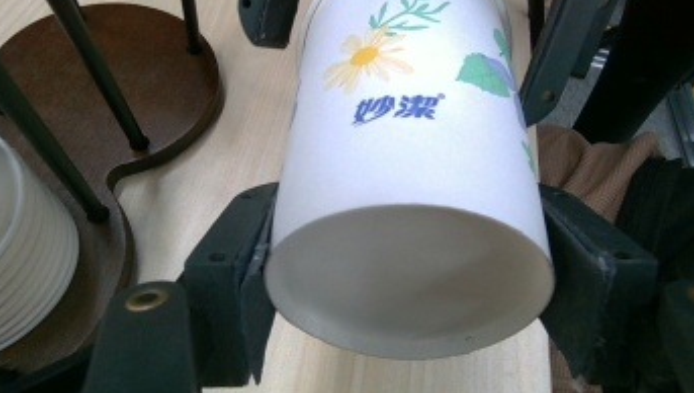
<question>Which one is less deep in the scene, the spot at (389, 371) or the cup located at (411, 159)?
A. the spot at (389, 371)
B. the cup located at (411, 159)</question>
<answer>B.</answer>
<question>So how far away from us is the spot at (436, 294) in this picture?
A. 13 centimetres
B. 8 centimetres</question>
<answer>B.</answer>
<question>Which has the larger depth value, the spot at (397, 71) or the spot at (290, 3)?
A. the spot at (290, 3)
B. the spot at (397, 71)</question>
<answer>A.</answer>
